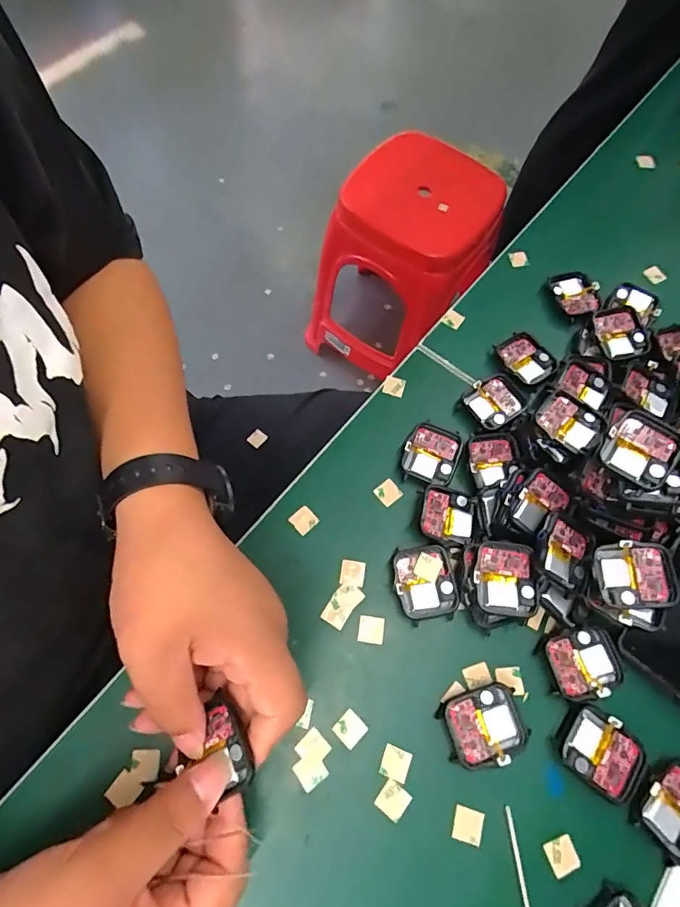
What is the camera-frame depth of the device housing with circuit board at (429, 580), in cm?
29.9
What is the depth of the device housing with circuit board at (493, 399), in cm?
34.8
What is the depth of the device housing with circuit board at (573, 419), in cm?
31.2
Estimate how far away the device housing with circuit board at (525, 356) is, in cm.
36.5
